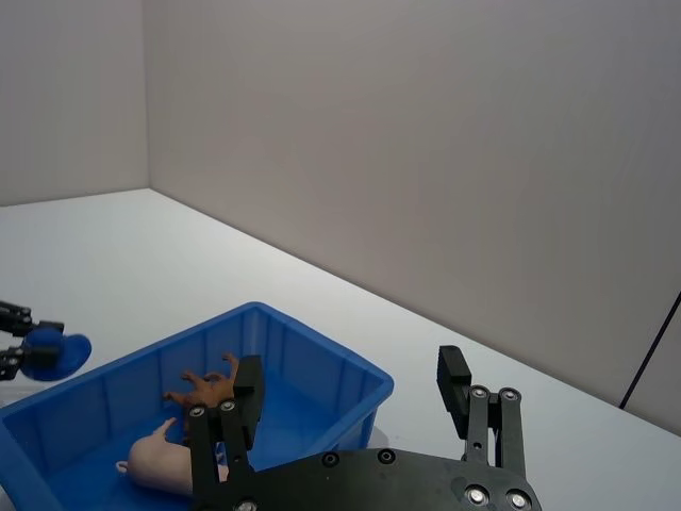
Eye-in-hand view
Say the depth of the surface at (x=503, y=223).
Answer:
Roughly 0.504 meters.
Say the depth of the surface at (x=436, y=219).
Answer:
Roughly 0.557 meters.
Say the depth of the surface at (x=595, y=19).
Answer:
Roughly 0.391 meters.
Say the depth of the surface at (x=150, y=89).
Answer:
Roughly 0.857 meters.
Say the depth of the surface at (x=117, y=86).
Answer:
Roughly 0.827 meters.
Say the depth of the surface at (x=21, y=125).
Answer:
Roughly 0.733 meters.
